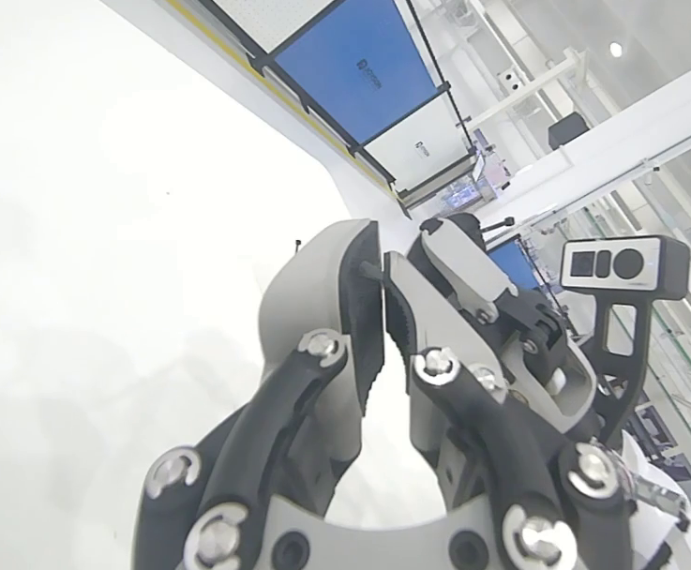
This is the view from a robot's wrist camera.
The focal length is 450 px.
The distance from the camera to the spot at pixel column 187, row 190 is 0.4 m.
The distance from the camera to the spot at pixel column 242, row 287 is 0.4 m.
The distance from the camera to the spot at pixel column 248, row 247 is 0.4 m.
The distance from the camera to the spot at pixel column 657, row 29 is 3.2 m.
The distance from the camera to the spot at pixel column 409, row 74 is 2.8 m.
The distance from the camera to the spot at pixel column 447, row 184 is 4.2 m.
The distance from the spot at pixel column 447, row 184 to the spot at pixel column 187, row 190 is 4.1 m.
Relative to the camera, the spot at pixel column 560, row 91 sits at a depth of 4.6 m.
